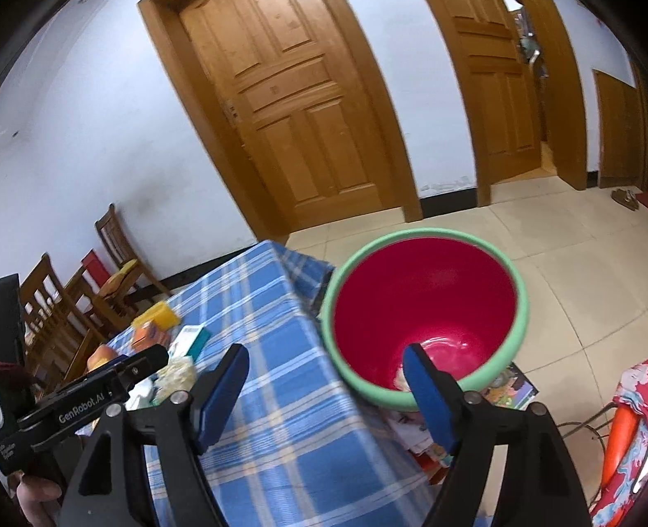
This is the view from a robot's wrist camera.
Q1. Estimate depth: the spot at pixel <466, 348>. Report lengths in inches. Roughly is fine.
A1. 16 inches

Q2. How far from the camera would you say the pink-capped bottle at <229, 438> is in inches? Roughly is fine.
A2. I can't see the pink-capped bottle here.

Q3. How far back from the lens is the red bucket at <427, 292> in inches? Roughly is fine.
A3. 16 inches

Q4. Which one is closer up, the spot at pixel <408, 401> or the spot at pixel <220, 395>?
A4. the spot at pixel <220, 395>

